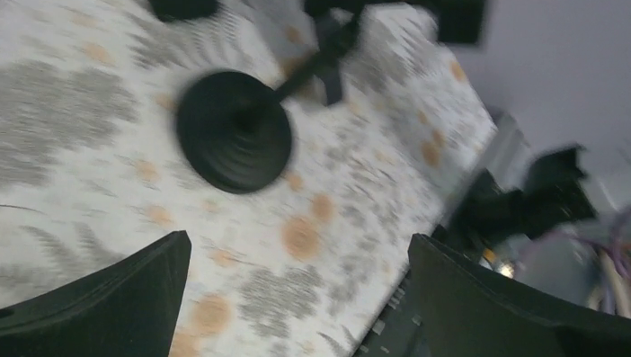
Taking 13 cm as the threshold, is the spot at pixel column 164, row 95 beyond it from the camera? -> yes
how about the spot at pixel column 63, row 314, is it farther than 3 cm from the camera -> yes
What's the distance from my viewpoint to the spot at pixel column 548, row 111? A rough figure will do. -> 72 cm
